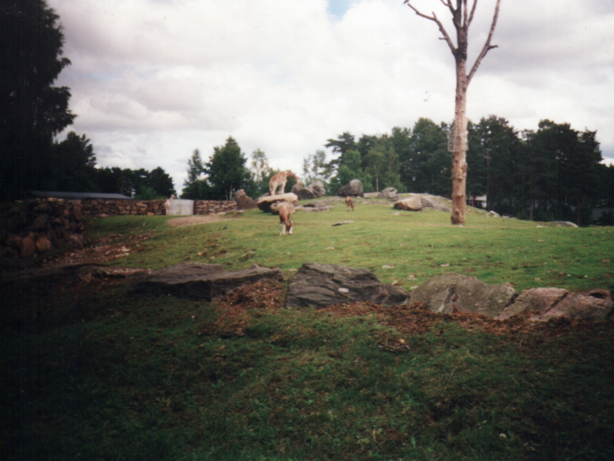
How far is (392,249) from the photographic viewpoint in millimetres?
9622

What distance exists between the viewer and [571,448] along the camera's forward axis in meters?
3.35

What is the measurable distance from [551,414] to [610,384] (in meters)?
0.81

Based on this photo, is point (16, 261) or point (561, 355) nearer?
point (561, 355)

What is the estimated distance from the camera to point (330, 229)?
14237 millimetres

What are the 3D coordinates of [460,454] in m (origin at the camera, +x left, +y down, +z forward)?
(-1.37, 2.00, 3.46)

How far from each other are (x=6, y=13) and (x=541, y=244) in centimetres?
1186

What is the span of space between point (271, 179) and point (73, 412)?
88.0ft

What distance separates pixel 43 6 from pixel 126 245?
5147mm

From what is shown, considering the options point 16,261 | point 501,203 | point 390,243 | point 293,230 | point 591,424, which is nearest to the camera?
point 591,424

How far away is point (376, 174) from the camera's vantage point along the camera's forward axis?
75.0 metres

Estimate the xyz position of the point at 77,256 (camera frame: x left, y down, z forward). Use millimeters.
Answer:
(5675, 649, 9716)

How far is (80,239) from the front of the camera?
11088mm

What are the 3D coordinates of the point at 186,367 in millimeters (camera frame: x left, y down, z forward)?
(1492, 1689, 4831)

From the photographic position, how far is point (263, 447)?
147 inches

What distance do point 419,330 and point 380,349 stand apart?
661mm

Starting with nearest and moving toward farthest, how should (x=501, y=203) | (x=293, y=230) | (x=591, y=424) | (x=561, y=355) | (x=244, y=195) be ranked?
(x=591, y=424) → (x=561, y=355) → (x=293, y=230) → (x=244, y=195) → (x=501, y=203)

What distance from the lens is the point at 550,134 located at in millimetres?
16139

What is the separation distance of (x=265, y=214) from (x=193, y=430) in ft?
70.7

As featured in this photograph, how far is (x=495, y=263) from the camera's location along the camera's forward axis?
7792 mm

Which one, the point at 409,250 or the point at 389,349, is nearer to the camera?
the point at 389,349

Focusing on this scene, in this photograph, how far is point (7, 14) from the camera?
7258mm

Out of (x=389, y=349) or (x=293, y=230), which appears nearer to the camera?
(x=389, y=349)
